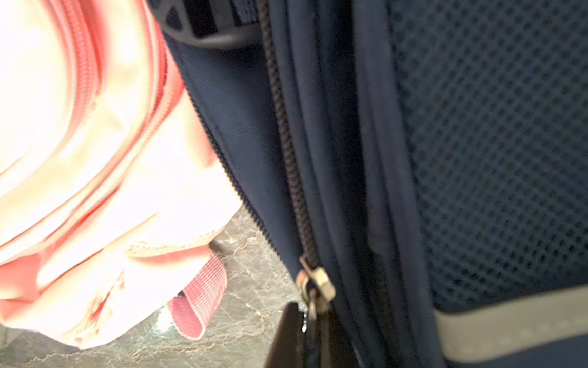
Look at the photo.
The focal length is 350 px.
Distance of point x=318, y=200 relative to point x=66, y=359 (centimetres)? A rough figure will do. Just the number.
34
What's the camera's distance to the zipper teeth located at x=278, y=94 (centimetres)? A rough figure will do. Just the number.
8
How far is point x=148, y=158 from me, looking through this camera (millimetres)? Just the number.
149
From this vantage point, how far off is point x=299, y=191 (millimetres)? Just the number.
88
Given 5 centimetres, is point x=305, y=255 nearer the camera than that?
nope
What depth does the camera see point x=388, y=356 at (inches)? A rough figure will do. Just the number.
4
